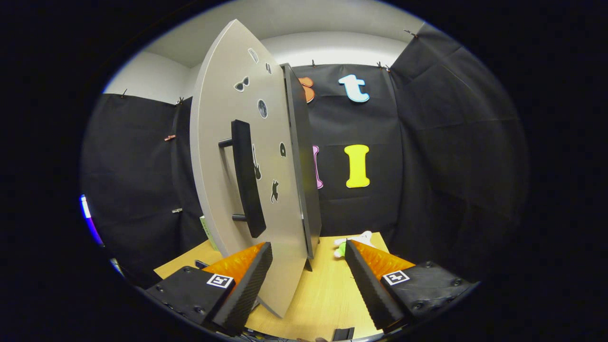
<question>Judging from the image, how far is point 210,269 from point 273,156?
a. 26.3 cm
b. 14.1 cm</question>
<answer>a.</answer>
<question>how far away is point 307,178 from the camera in this shot
a. 38.8 cm
b. 55.1 cm
c. 78.4 cm</question>
<answer>b.</answer>
<question>Say which is nearer to the lens: point 273,156 or point 210,269.
a. point 273,156
b. point 210,269</question>
<answer>b.</answer>
<question>How do point 197,186 and point 277,238 compare, which is closer to the camera?
a. point 197,186
b. point 277,238</question>
<answer>a.</answer>
